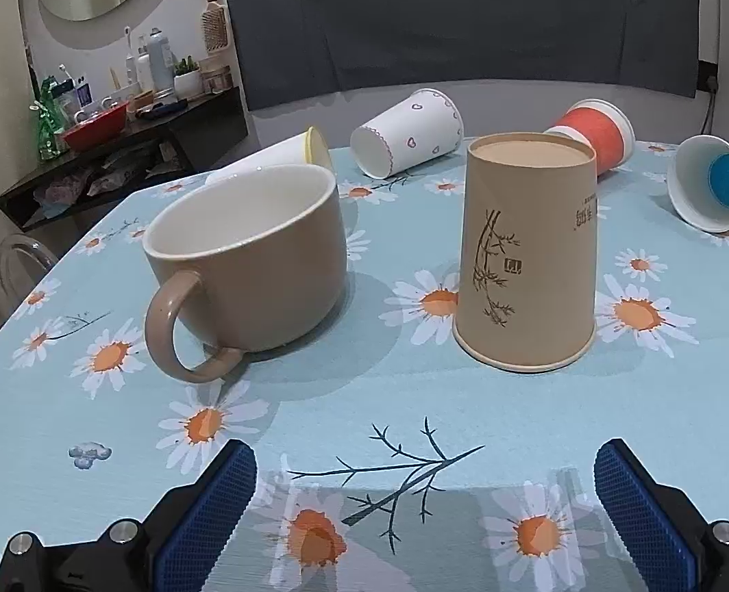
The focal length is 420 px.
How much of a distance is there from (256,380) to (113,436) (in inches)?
3.23

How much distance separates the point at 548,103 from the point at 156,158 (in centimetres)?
92.2

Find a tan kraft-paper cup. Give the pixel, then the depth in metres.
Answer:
(525,253), 0.147 metres

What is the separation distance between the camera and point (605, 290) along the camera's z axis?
206 millimetres

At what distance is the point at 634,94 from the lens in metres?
0.815

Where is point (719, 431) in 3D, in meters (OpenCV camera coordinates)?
(0.144, 0.054, 0.120)

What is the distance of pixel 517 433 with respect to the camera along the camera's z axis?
14.6 centimetres

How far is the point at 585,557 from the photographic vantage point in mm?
101

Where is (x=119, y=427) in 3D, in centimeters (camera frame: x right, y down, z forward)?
(-12.5, 6.2, 17.9)

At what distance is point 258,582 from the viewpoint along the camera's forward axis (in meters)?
0.113

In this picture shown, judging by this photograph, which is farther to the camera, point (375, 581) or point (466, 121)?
point (466, 121)

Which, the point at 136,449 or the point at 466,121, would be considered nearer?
the point at 136,449

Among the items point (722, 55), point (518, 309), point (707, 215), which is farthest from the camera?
point (722, 55)

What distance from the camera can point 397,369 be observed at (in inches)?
7.25

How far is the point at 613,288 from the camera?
0.206 m

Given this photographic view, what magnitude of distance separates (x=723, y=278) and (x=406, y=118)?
0.288 meters

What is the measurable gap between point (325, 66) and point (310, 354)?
894 mm

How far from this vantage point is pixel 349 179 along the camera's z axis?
0.393 metres
